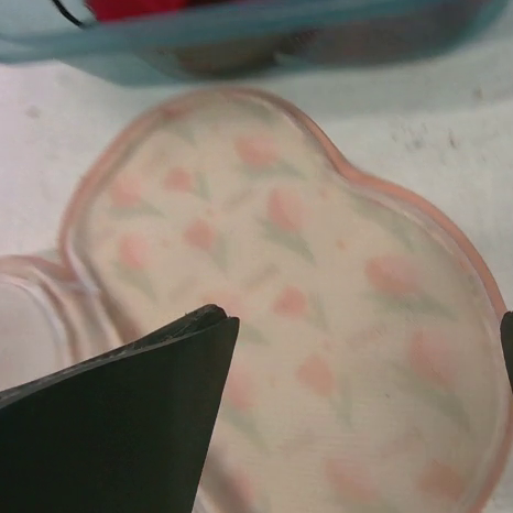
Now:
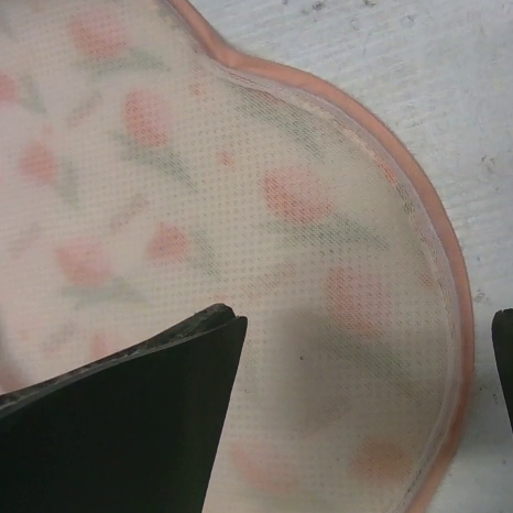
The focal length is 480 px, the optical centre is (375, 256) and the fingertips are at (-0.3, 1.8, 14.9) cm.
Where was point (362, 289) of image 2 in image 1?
[435, 348]
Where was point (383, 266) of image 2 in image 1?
[453, 333]
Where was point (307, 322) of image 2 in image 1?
[393, 369]
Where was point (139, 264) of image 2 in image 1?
[266, 315]
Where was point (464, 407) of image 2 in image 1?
[508, 445]
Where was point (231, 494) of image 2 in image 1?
[319, 500]
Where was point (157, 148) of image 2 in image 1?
[290, 232]
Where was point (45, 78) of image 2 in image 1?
[213, 176]
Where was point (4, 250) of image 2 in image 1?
[165, 296]
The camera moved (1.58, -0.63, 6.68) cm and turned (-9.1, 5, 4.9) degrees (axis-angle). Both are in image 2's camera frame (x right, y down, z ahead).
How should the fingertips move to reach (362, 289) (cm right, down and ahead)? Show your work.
Same point in image 1: (435, 348)
Lens distortion: small
Corrected for the turn = (435, 348) rotated by (9.1, -5, -4.9) degrees = (396, 267)
Parallax in x = 396 - 362 = 34 px
Pixels from centre = 396 - 375 = 21 px
Depth = (focal length * move right - pixels from centre * move ahead) / parallax = (480 * 1.58 - 21 * 6.68) / 34 = (758.4 - 140.28) / 34 = 618.12 / 34 = 18.2 cm
Right of the camera = (x - centre x) * depth / focal length = (362 - 375) * 18.2 / 480 = -0.5 cm
Down from the camera = (y - centre y) * depth / focal length = (289 - 256) * 18.2 / 480 = 1.3 cm
Offset = (right, down, depth) - fingertips = (-0.5, 1.3, 18.2) - (-0.3, 1.8, 14.9) = (-0.2, -0.5, 3.3) cm
Would closing now pinch that exact spot? no
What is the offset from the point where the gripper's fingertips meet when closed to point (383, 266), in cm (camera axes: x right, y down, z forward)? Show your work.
Same point in image 1: (453, 333)
Lens distortion: small
Corrected for the turn = (453, 333) rotated by (9.1, -5, -4.9) degrees = (413, 251)
Parallax in x = 413 - 383 = 30 px
Pixels from centre = 413 - 375 = 38 px
Depth = (focal length * move right - pixels from centre * move ahead) / parallax = (480 * 1.58 - 38 * 6.68) / 30 = (758.4 - 253.84) / 30 = 504.56 / 30 = 16.8 cm
Right of the camera = (x - centre x) * depth / focal length = (383 - 375) * 16.8 / 480 = 0.3 cm
Down from the camera = (y - centre y) * depth / focal length = (266 - 256) * 16.8 / 480 = 0.3 cm
Offset = (right, down, depth) - fingertips = (0.3, 0.3, 16.8) - (-0.3, 1.8, 14.9) = (0.6, -1.5, 1.9) cm
Would closing now pinch that exact spot? no
